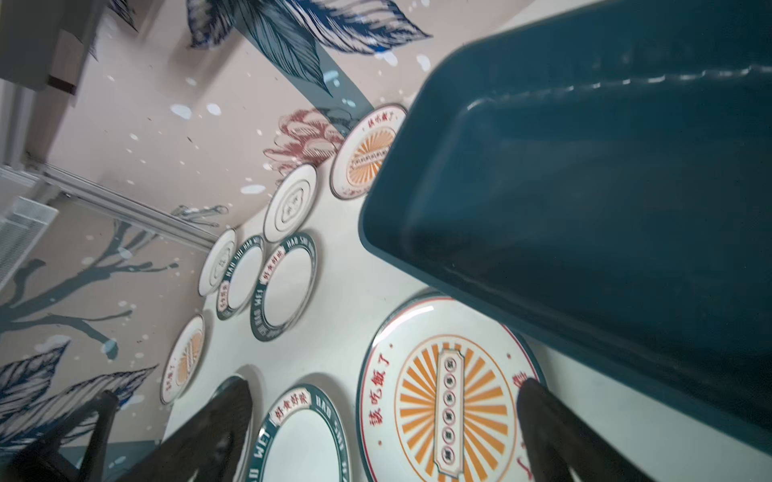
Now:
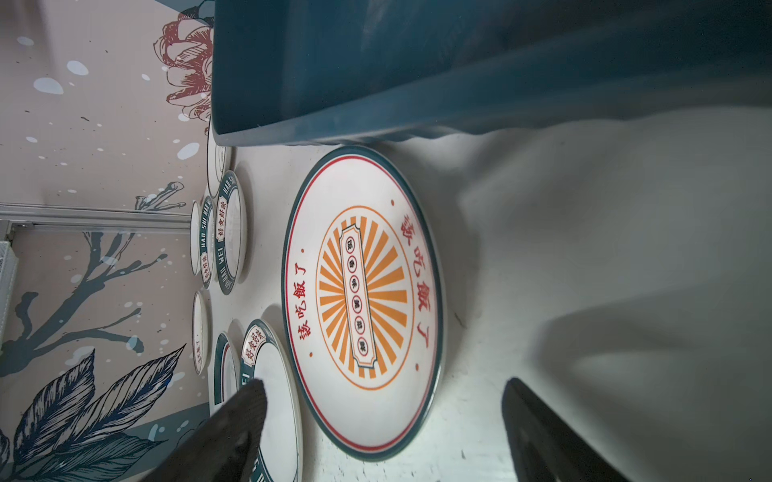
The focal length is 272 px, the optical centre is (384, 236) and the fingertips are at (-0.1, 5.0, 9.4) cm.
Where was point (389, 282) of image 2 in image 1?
[490, 412]
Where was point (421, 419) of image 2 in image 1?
out of view
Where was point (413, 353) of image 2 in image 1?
[509, 479]
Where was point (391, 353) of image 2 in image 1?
[481, 471]
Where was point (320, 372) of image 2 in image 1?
[388, 463]
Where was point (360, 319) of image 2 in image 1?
[450, 431]
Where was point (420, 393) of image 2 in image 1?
out of view
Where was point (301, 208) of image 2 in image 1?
[404, 314]
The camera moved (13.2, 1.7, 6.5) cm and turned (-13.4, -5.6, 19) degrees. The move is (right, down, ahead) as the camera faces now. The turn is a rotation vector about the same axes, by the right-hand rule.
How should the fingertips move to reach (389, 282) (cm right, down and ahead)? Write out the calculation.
Match in image 1: (490, 412)
Lens distortion: small
Corrected for the turn = (490, 412) rotated by (13.4, 5.6, -19) degrees = (549, 295)
Disparity in x = 549 - 389 = 160 px
Pixels from centre = 549 - 384 = 165 px
Depth = (focal length * move right - pixels from centre * move ahead) / disparity = (272 * 13.2 - 165 * 6.5) / 160 = (3590.4 - 1072.5) / 160 = 2517.9 / 160 = 15.7 cm
Right of the camera ~ 0.3 cm
Down from the camera ~ 2.5 cm
Offset = (right, down, depth) - fingertips = (0.3, 2.5, 15.7) - (-0.1, 5.0, 9.4) = (0.4, -2.5, 6.3) cm
Is that point where the fingertips would close? no
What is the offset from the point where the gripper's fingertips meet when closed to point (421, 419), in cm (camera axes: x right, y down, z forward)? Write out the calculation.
Match in image 1: out of view, so can't triangulate
Estimated depth ~ 12.0 cm
Right of the camera ~ 1.6 cm
Down from the camera ~ 7.6 cm
Offset = (right, down, depth) - fingertips = (1.6, 7.6, 12.0) - (-0.1, 5.0, 9.4) = (1.7, 2.6, 2.6) cm
Is that point where the fingertips would close? no
